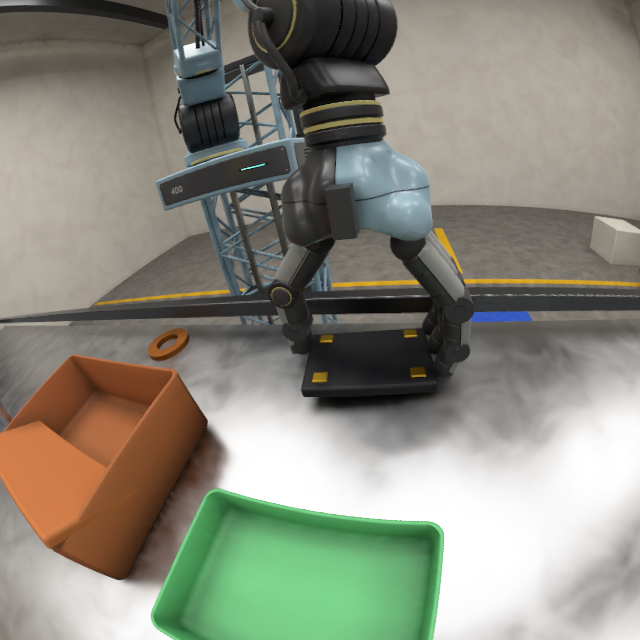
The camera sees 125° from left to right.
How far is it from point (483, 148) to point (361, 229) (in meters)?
4.744

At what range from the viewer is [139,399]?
0.279m

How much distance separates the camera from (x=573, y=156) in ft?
9.501

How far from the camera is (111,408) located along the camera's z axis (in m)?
0.287

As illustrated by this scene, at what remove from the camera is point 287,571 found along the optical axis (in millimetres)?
136

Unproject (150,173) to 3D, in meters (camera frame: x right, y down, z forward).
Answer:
(-3.100, -2.679, 4.261)

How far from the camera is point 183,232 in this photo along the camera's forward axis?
5.312 m

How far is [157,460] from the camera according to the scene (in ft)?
0.609

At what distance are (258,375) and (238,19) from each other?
5.727 m

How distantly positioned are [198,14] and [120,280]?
183.41 inches

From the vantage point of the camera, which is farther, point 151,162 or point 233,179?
point 151,162

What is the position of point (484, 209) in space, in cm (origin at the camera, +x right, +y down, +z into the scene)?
(245.6, -165.0, 367.8)

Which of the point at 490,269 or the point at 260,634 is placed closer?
the point at 260,634

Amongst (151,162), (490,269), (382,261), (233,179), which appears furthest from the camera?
(151,162)

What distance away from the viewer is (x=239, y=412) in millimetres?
266

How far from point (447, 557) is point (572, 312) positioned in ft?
6.997

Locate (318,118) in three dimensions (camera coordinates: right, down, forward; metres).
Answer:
(-0.001, -0.129, 0.156)

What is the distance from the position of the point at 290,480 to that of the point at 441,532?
119 mm

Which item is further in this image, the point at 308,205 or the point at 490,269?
the point at 490,269

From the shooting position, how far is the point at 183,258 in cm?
407.4

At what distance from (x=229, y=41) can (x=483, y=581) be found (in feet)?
19.194

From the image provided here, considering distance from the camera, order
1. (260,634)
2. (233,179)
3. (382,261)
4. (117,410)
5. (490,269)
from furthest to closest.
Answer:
(382,261), (490,269), (233,179), (117,410), (260,634)

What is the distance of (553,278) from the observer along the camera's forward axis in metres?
1.852
